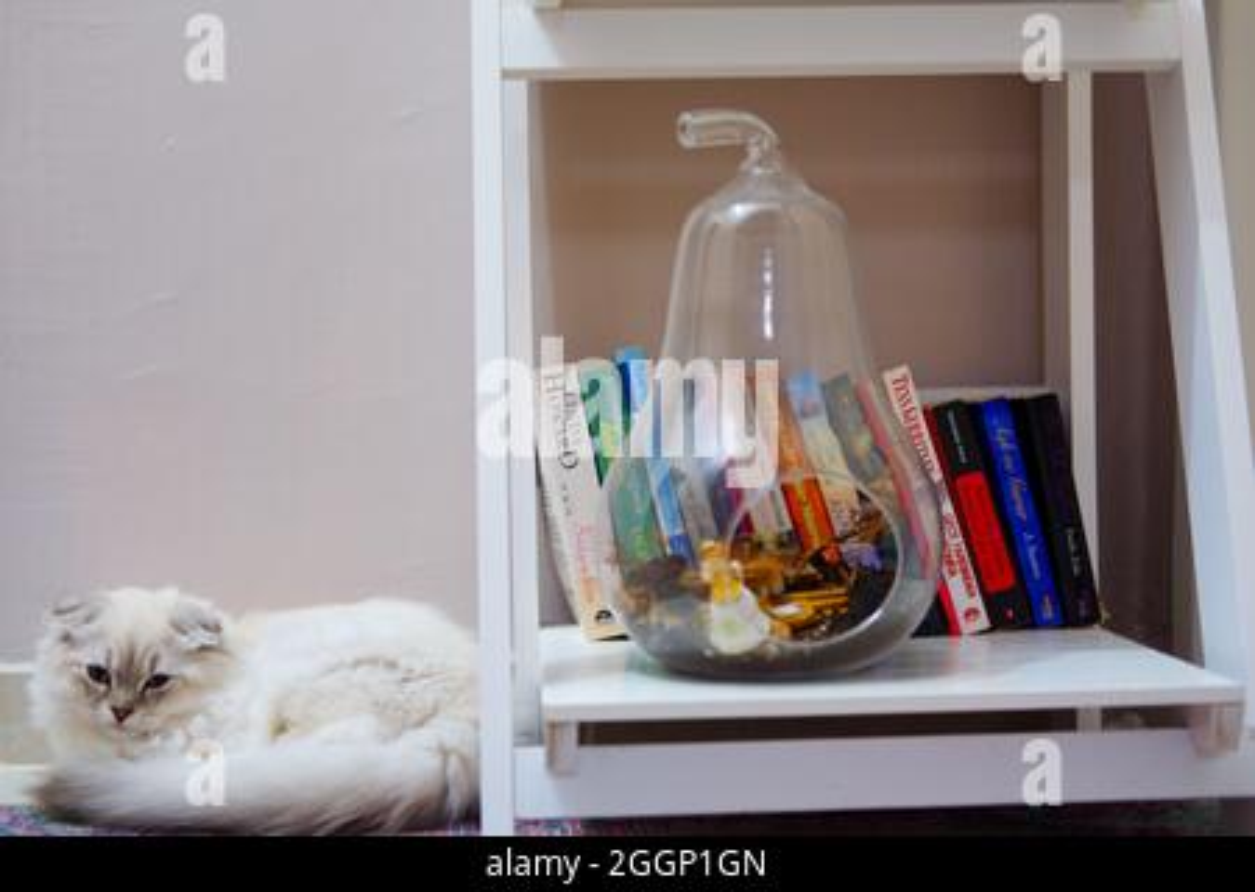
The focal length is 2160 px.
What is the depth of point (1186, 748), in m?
1.531
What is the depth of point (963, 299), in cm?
189.7
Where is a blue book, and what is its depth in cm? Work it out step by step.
Position in the image: (1019, 511)
Edges: (991, 400), (1052, 625)
Size in the image = √((1052 − 991)² + (625 − 400)²) = 233 px
True size ≈ 19.1 cm
Depth = focal length × true size ÷ size in the image = 2160 × 19.1 ÷ 233 = 177.1 cm
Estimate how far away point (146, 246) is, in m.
1.851
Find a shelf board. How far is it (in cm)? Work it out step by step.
Position in the image: (882, 684)
Edges: (542, 689), (1234, 684)
Size in the image = √((1234 − 542)² + (689 − 684)²) = 692 px
True size ≈ 49.0 cm
Depth = focal length × true size ÷ size in the image = 2160 × 49.0 ÷ 692 = 152.9 cm
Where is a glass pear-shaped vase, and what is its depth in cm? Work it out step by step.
Position in the image: (768, 447)
Edges: (740, 112), (779, 675)
Size in the image = √((779 − 740)² + (675 − 112)²) = 564 px
True size ≈ 41.6 cm
Depth = focal length × true size ÷ size in the image = 2160 × 41.6 ÷ 564 = 159.3 cm
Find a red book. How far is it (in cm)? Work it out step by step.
Position in the image: (980, 514)
Edges: (944, 405), (1016, 628)
Size in the image = √((1016 − 944)² + (628 − 405)²) = 234 px
True size ≈ 19.1 cm
Depth = focal length × true size ÷ size in the image = 2160 × 19.1 ÷ 234 = 176.3 cm
